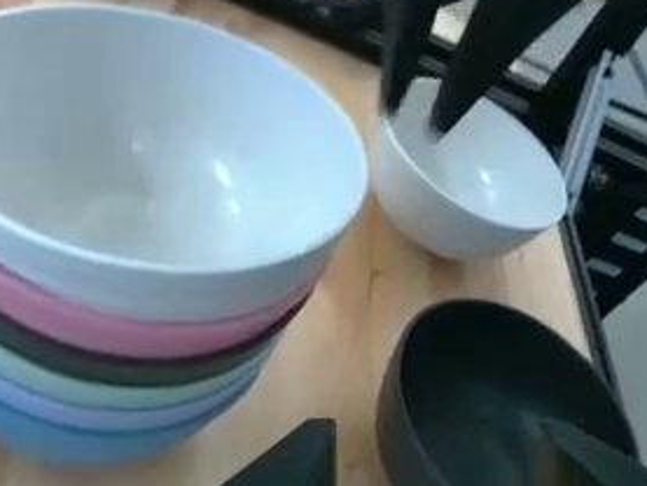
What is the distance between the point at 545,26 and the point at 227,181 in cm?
15.1

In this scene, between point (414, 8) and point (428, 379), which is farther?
point (428, 379)

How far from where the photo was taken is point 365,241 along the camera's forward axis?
532 millimetres

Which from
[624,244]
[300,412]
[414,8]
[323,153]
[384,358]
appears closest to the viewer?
[414,8]

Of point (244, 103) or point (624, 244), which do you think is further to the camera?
point (624, 244)

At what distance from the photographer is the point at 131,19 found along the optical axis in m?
0.31

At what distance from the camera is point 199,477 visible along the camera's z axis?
0.36m

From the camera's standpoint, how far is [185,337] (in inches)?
9.53

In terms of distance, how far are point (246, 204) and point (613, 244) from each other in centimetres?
62.5

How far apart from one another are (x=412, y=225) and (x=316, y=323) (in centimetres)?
10.4

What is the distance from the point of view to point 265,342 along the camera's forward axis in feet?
0.91

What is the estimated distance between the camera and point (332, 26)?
69.6 centimetres

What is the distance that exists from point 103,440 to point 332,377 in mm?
184

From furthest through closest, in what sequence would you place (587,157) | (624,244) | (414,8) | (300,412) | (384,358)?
(624,244)
(587,157)
(384,358)
(300,412)
(414,8)

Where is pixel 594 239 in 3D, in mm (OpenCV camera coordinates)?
(306, -3, 839)

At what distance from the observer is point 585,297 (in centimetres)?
60.4

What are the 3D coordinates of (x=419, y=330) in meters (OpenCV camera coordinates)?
(0.051, 0.047, 0.395)

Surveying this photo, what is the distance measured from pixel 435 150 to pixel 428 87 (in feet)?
0.16

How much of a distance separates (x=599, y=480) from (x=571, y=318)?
0.52 metres

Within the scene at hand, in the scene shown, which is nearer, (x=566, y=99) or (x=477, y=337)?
(x=477, y=337)

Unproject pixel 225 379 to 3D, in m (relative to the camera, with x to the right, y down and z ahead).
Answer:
(-0.035, 0.050, 0.276)

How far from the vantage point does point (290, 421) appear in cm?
40.3

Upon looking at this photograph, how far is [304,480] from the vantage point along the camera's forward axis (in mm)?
81
